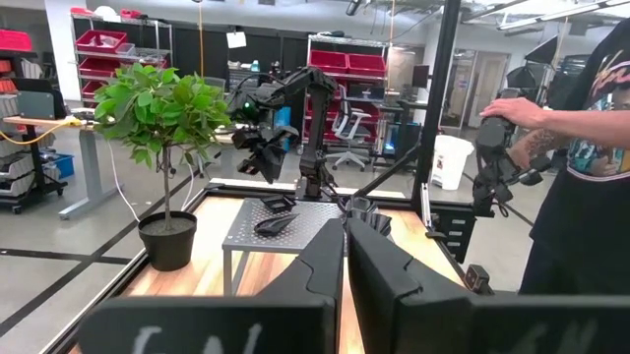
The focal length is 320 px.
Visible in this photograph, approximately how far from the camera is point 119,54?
4230mm

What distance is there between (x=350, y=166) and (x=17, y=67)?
3.380m

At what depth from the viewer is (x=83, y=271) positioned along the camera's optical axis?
6.465ft

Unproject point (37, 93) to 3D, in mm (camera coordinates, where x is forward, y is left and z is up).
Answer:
(2219, 1970, 611)

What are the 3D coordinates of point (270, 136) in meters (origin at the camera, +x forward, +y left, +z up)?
(0.761, 0.113, 0.106)

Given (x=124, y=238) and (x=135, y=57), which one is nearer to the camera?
(x=124, y=238)

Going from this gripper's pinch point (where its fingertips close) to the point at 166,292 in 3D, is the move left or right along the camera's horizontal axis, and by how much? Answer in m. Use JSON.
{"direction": "left", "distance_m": 0.308}

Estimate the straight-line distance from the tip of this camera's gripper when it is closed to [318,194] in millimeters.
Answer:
990

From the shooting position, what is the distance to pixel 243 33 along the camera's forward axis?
181.31 inches

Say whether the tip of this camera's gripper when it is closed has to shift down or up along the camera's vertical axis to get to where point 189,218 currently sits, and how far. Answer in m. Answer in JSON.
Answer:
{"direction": "down", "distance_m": 0.069}

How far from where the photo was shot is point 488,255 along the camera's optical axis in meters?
2.652

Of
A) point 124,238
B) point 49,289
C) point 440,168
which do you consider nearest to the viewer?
point 49,289

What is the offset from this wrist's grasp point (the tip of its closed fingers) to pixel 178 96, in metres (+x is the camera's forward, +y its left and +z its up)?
(0.417, 0.241, 0.158)

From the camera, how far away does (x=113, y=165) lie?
3.460 meters

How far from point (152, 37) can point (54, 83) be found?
96.94 inches

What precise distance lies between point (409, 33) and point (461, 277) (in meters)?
4.627

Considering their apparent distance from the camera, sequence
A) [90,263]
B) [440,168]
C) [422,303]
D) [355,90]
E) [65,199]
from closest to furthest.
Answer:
[422,303] → [90,263] → [65,199] → [440,168] → [355,90]

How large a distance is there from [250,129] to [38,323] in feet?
5.661

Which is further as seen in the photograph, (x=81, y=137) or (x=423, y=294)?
(x=81, y=137)

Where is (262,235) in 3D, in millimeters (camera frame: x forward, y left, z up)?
(596, 103, -103)

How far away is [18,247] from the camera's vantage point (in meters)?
2.129

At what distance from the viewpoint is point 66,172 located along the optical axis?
2995 millimetres

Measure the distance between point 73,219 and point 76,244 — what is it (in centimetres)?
42.6

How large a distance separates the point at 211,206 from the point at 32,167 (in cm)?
254.4

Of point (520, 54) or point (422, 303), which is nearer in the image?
point (422, 303)

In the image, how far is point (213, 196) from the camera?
1092 mm

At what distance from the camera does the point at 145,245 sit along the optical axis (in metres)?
0.669
